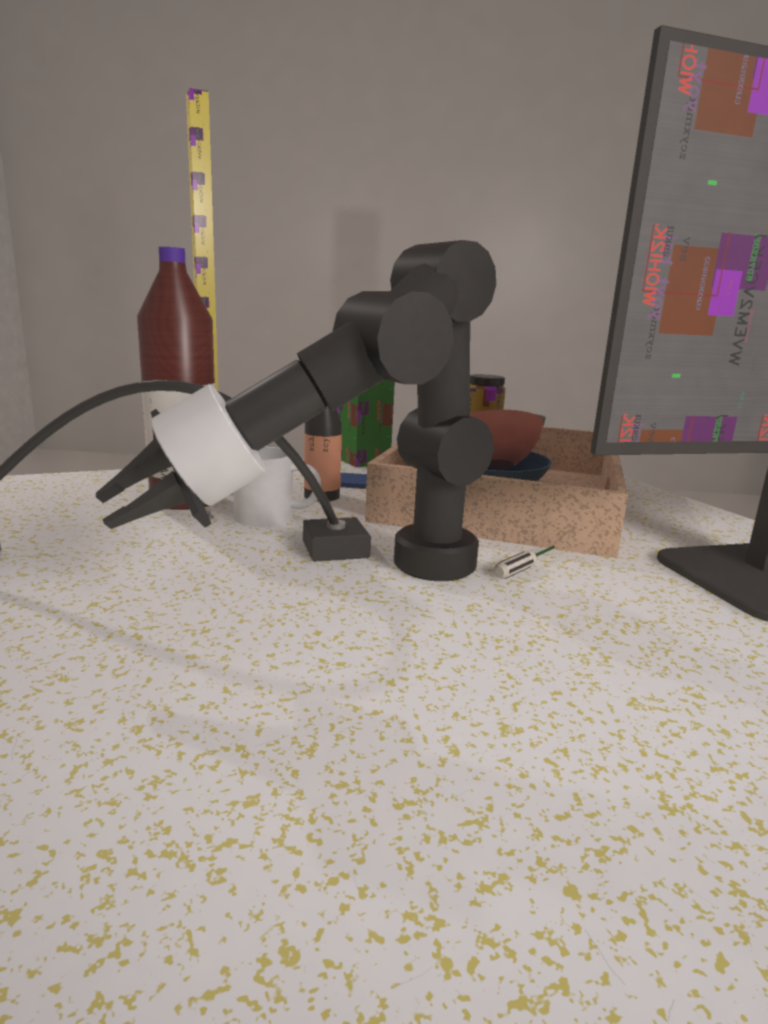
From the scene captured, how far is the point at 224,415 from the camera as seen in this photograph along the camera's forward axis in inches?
17.54

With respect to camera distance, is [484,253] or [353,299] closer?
[353,299]

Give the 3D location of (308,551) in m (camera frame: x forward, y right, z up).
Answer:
(0.679, -0.081, -0.042)

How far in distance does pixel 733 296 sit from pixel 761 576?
29.0cm

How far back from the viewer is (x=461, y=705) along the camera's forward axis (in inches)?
17.05

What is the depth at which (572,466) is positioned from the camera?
1.080m

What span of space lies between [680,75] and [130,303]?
3719mm

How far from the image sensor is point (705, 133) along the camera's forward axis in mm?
493

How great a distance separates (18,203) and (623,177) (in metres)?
3.304

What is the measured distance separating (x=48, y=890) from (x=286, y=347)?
3598 millimetres

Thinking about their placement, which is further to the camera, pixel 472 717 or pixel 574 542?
pixel 574 542

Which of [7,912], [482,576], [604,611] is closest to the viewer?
[7,912]

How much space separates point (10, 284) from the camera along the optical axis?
11.883 feet

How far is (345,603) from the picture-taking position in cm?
57.2

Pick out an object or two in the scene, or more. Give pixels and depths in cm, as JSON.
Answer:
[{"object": "tile", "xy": [353, 480], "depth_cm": 94.7}, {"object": "bottle", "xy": [324, 451], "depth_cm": 84.1}]

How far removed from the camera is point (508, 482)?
0.724 meters

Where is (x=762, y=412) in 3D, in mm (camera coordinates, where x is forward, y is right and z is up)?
(591, 354, 93)

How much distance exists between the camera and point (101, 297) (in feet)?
12.035
